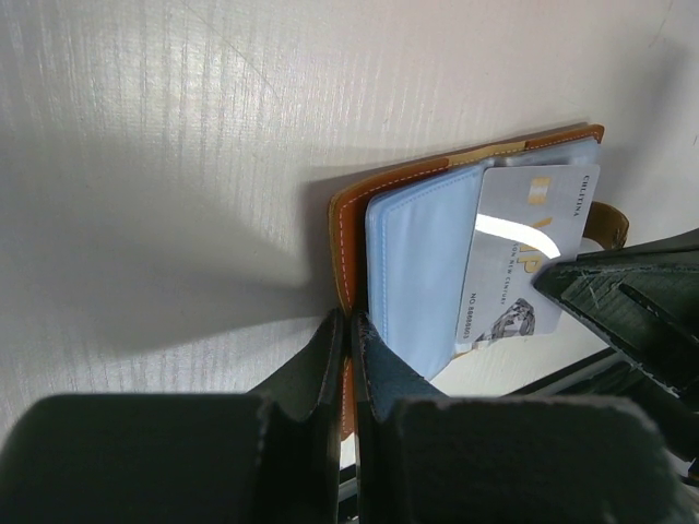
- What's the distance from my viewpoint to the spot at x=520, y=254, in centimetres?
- Maybe 18 cm.
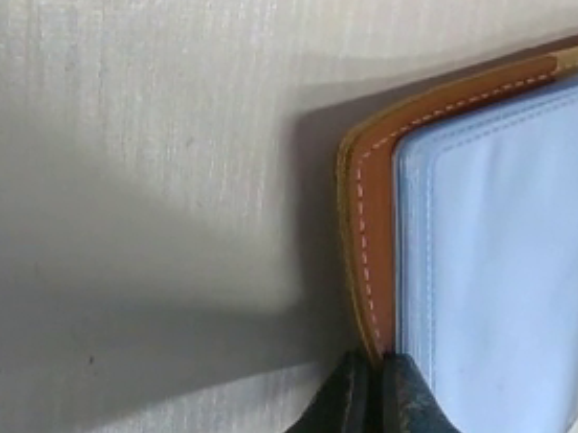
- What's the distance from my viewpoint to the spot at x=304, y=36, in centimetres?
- Maybe 12 cm.
